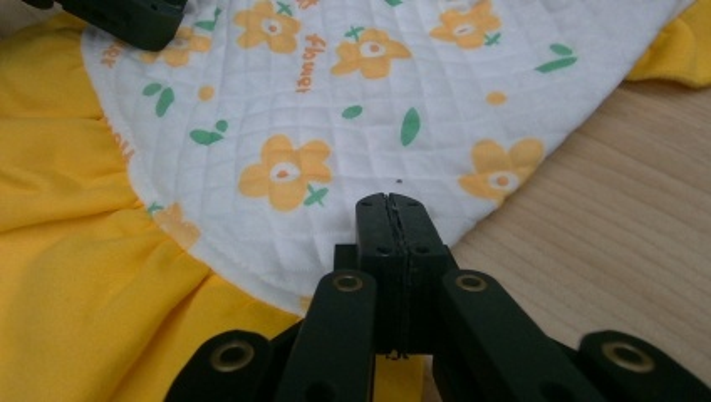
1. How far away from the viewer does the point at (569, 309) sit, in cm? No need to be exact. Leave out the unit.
11
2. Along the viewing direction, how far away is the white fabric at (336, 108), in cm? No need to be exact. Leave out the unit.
12
